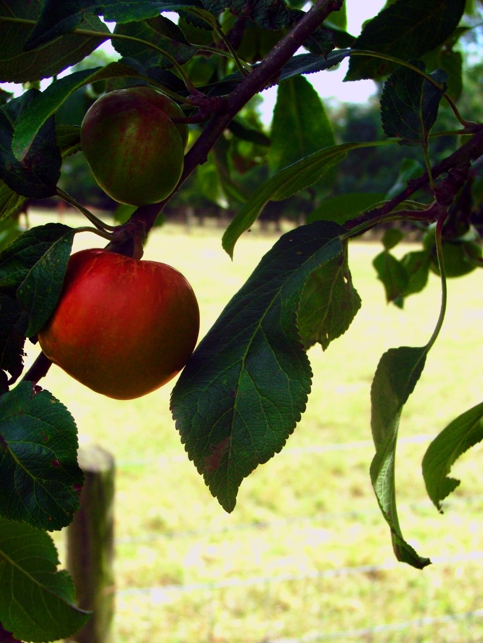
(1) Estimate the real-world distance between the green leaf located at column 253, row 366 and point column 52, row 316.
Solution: about 8.8 cm
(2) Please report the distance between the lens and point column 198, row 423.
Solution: about 44.5 cm
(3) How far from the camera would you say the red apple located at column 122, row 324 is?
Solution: about 44.0 cm
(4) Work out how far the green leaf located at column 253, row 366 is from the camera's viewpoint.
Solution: about 45.9 cm
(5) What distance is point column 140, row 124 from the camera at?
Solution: about 44.5 cm
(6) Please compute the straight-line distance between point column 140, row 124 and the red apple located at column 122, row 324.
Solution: about 8.5 cm
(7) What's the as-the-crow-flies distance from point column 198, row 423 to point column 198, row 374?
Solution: about 2.3 cm
